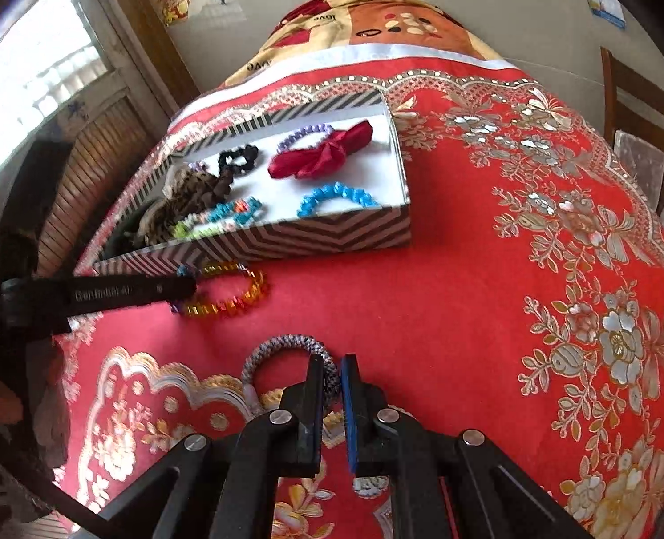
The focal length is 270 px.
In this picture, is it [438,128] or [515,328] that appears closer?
[515,328]

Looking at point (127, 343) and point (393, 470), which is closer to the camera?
point (393, 470)

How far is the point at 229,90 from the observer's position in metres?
0.431

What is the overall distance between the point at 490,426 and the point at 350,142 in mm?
248

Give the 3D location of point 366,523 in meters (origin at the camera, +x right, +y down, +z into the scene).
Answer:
(0.017, 0.117, 0.086)

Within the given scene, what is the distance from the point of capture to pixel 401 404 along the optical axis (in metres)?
0.119

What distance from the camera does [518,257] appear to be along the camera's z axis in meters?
0.148

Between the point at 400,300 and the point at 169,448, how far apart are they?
0.177 metres

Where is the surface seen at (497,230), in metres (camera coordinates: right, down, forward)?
(0.115, -0.029, 0.164)

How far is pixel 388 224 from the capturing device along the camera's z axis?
0.157m

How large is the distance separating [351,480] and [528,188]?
244 mm

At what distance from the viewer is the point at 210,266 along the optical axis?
20.1cm

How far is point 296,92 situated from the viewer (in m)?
0.358

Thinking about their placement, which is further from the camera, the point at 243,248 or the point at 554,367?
the point at 243,248

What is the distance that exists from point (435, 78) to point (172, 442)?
495 mm

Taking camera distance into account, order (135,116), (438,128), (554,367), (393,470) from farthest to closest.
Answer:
(135,116)
(438,128)
(554,367)
(393,470)

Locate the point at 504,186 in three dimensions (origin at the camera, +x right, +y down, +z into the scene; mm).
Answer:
(142, -72, 188)

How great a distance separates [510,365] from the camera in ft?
0.373

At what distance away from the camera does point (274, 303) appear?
17.3cm

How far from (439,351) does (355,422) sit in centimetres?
7.5

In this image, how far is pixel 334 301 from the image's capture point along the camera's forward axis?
163 millimetres

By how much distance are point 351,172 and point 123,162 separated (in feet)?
2.260

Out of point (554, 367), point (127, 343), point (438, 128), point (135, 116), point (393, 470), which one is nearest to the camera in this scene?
point (393, 470)
